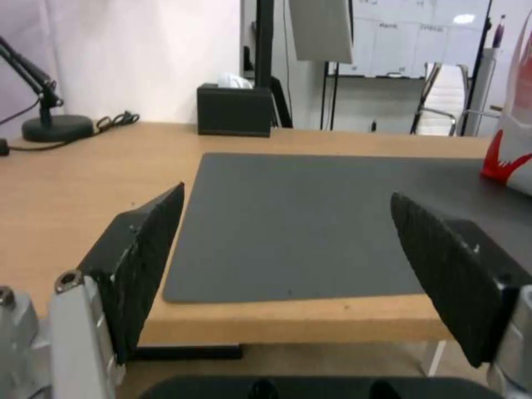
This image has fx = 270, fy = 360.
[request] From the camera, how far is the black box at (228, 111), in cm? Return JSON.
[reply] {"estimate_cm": 72.3}
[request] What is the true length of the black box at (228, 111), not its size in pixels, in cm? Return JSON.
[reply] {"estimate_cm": 19.8}
